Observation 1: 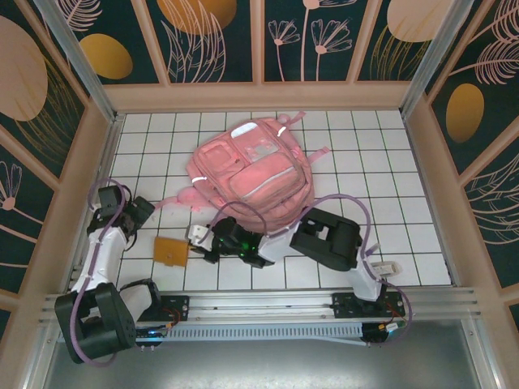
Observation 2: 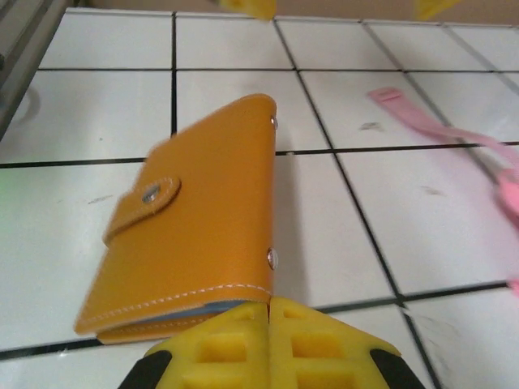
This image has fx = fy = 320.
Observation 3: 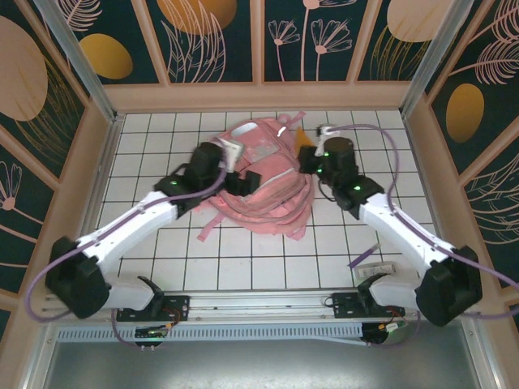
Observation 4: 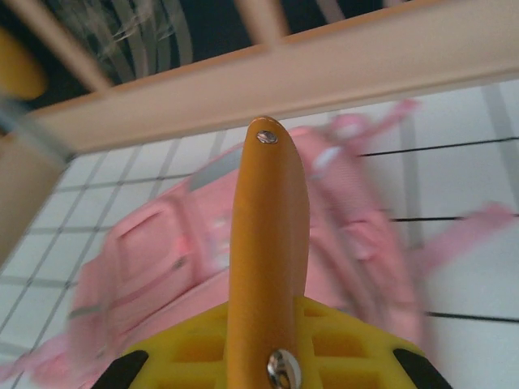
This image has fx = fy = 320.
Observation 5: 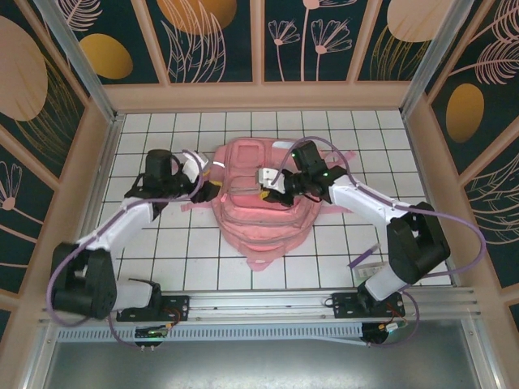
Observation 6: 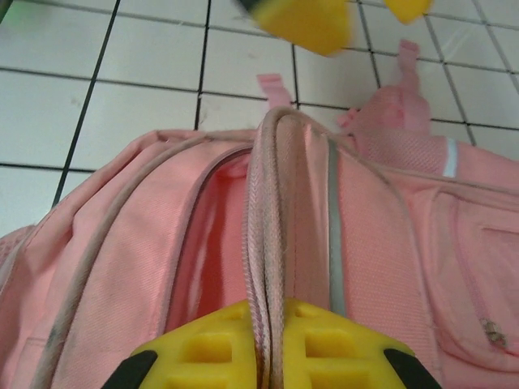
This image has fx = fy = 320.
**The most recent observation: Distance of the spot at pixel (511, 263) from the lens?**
approximately 22.3 centimetres

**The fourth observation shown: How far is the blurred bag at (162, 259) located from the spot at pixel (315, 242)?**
approximately 18.7 centimetres

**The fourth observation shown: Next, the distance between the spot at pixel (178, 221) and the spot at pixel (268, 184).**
approximately 33.2 centimetres

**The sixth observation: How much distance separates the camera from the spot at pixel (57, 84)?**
approximately 29.3 centimetres

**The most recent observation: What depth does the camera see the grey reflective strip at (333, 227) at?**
approximately 15.3 centimetres

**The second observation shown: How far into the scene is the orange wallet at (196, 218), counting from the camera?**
approximately 11.3 centimetres

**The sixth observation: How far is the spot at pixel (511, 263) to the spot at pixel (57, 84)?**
approximately 40.0 centimetres

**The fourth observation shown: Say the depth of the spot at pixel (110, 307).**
approximately 37.2 centimetres

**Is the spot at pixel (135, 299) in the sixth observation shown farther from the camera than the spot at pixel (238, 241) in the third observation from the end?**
yes

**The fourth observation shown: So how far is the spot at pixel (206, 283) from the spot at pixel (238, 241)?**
approximately 25.6 centimetres

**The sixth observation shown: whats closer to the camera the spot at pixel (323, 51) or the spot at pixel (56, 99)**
the spot at pixel (323, 51)

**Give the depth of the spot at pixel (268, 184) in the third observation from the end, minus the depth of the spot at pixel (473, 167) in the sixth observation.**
-18.2 centimetres

